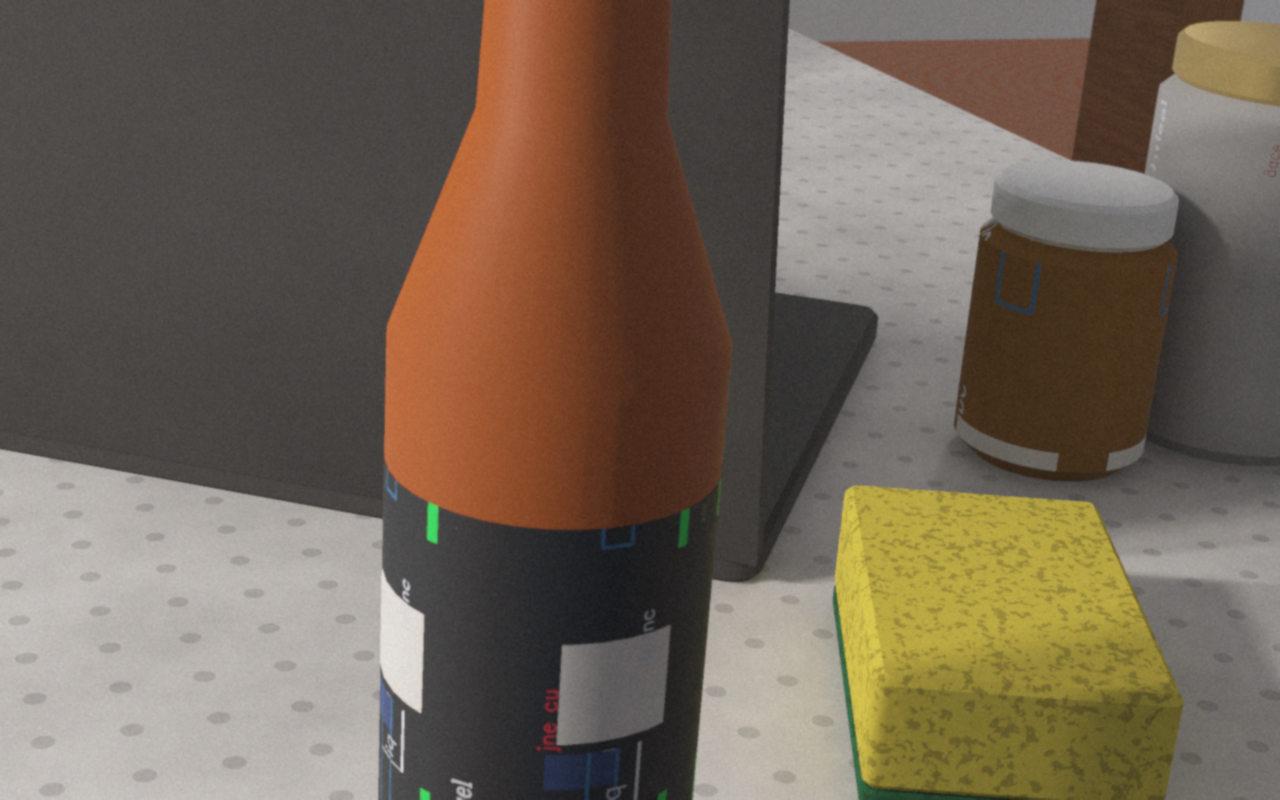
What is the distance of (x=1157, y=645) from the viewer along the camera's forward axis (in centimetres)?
46.0

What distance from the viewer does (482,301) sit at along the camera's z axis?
1.011 feet

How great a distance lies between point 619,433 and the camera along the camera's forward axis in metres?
0.311

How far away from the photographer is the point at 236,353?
55.6 cm

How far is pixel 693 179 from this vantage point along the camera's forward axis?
1.583ft

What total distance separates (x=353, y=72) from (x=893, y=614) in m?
0.193

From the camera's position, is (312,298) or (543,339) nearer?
(543,339)

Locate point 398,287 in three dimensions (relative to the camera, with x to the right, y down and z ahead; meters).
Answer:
(-0.066, -0.031, 0.527)

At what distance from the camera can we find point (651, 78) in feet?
1.010

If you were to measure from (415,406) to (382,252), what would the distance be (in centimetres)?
21.0

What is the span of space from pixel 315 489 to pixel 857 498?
6.51 inches

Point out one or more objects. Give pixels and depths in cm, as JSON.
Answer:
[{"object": "sponge", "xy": [996, 652], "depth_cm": 44.9}]

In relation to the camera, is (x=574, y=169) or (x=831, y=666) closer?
(x=574, y=169)

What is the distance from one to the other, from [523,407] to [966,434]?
14.35 inches

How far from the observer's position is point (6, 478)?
1.925 ft

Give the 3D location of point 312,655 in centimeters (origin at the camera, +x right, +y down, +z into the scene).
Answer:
(-8.5, 6.6, 50.0)

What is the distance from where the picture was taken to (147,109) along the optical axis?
517 millimetres

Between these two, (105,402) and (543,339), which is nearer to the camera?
(543,339)
